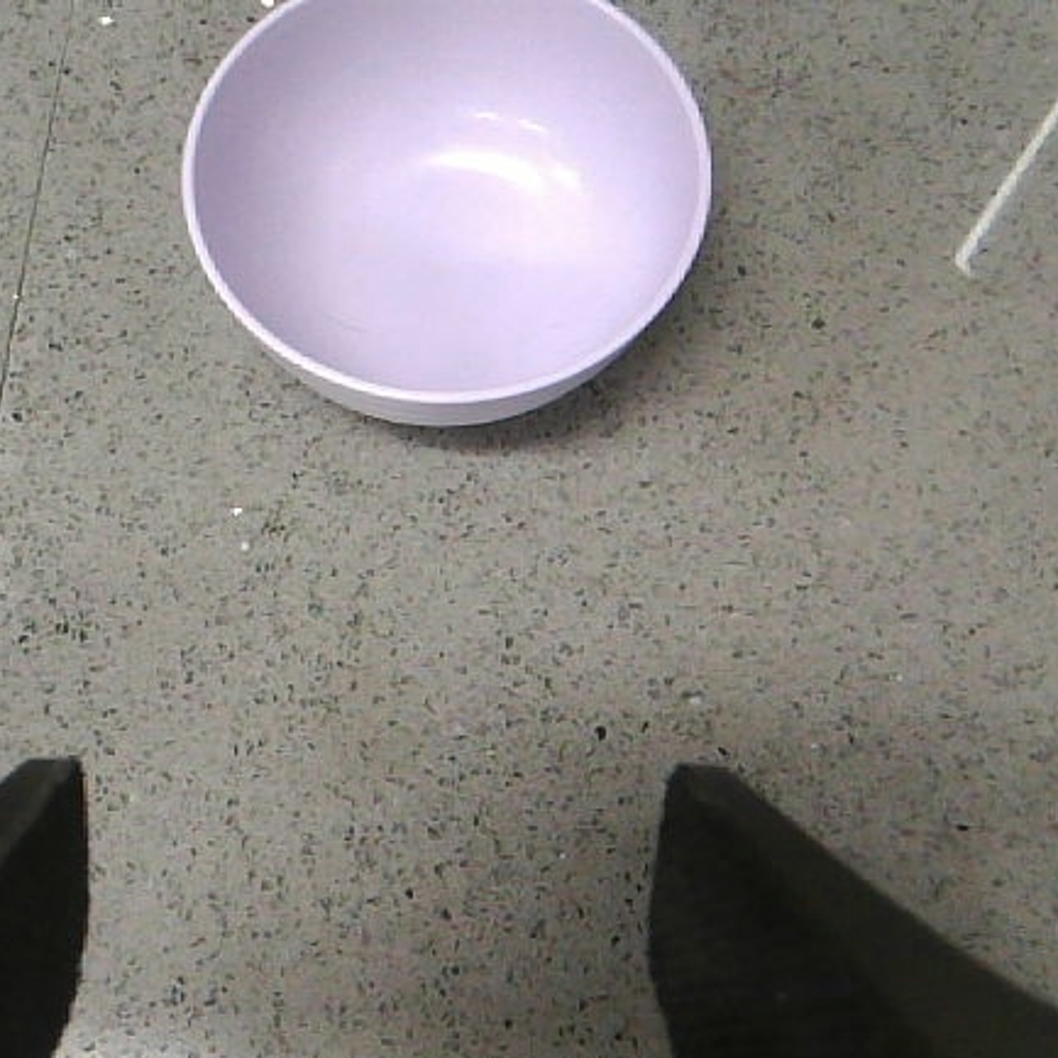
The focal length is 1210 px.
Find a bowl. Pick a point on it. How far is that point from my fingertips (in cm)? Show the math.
Where the fingertips would meet: at (382, 850), depth ≈ 12.0 cm
Bowl: at (448, 196), depth ≈ 36.0 cm
Forward = object depth − fingertip depth = 36.0 − 12.0 = 24.0 cm
Right of the fingertips ≈ 2.0 cm
Down from the fingertips ≈ -13.4 cm
Total distance = √(forward² + right² + down²) = √(24.0² + 2.0² + (-13.4)²) = 27.6 cm
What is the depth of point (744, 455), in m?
0.344
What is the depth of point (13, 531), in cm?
34.2
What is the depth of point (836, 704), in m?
0.319
